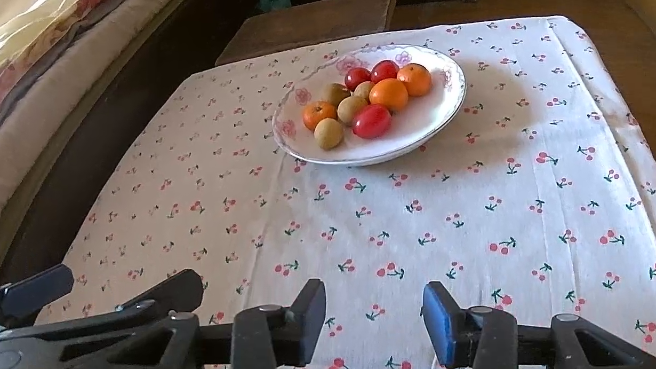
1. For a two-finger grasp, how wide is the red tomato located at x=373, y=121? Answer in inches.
Approx. 1.4 inches
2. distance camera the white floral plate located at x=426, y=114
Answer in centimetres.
Approx. 36.3 centimetres
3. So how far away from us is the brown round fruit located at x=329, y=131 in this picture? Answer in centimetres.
Approx. 35.2 centimetres
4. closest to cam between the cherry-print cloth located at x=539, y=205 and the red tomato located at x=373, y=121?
The cherry-print cloth
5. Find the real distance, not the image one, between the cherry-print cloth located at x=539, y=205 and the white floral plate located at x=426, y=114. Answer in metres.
Approx. 0.140 metres
